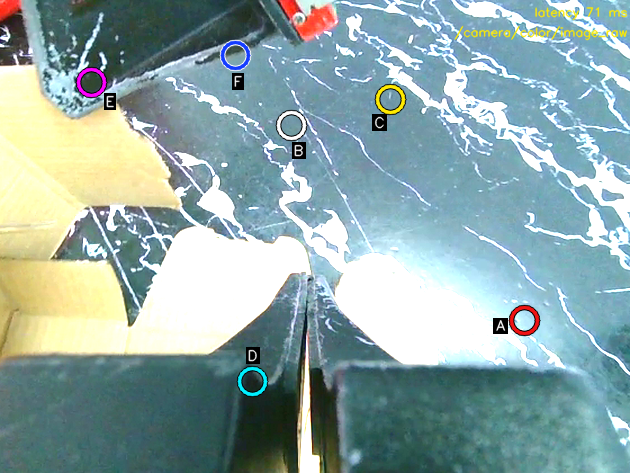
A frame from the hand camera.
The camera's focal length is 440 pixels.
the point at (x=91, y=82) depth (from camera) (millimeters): 121
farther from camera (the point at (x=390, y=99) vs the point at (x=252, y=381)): point at (x=390, y=99)
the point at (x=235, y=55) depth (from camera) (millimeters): 262
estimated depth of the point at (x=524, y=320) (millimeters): 230
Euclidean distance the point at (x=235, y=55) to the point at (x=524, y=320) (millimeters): 222
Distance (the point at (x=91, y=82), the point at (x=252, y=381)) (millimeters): 114
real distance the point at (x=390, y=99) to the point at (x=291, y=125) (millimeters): 67
